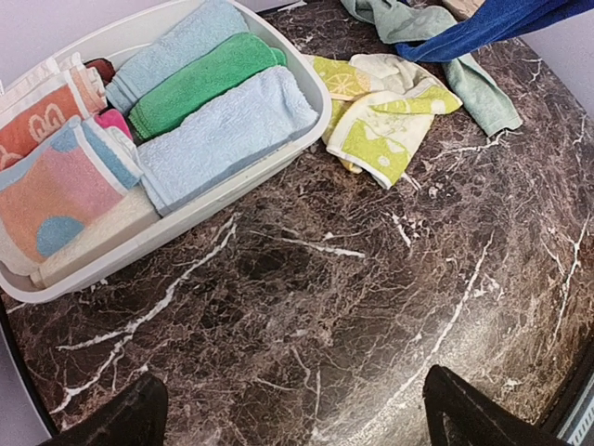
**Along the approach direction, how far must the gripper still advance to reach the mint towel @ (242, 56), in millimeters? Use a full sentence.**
Moving straight along its axis, the tool tip reaches the level of the mint towel @ (242, 56) after 257 mm.

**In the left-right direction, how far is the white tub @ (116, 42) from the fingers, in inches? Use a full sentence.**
The lateral shift required before the jaws line up with the white tub @ (116, 42) is 8.5 in left.

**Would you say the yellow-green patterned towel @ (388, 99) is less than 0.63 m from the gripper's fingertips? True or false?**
true

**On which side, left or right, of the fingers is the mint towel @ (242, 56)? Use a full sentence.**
Relative to my fingers, the mint towel @ (242, 56) is on my left.

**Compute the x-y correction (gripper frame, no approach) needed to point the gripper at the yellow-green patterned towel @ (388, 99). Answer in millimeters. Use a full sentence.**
To line the gripper up with the yellow-green patterned towel @ (388, 99) in its own frame, it should move 111 mm right and 81 mm up.

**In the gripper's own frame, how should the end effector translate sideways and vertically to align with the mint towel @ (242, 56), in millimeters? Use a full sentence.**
The in-plane displacement from the gripper axis to the mint towel @ (242, 56) amounts to 49 mm left and 123 mm up.

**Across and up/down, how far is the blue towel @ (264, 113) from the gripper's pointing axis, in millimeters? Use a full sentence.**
To line the gripper up with the blue towel @ (264, 113) in its own frame, it should move 24 mm left and 67 mm up.

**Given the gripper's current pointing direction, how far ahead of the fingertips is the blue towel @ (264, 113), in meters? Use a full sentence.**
The fingertips would draw level with the blue towel @ (264, 113) after a forward move of 0.212 m.

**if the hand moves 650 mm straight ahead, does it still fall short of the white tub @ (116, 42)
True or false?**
false

